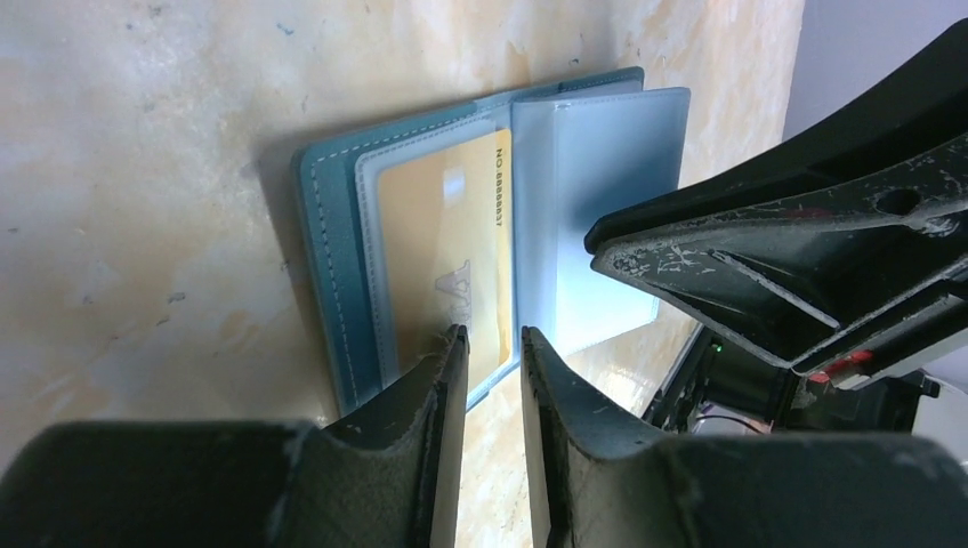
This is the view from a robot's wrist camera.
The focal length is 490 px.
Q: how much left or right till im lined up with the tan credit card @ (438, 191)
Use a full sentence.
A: The side offset from the fingertips to the tan credit card @ (438, 191) works out to 0.6 inches to the left.
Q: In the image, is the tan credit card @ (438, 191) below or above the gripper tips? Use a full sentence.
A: The tan credit card @ (438, 191) appears above the gripper tips in the image.
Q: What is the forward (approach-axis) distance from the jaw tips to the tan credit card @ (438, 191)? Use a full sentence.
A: The fingertips would draw even with the tan credit card @ (438, 191) after a forward move of 0.7 inches.
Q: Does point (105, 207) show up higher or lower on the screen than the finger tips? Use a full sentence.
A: In the camera image, point (105, 207) appears higher than the finger tips.
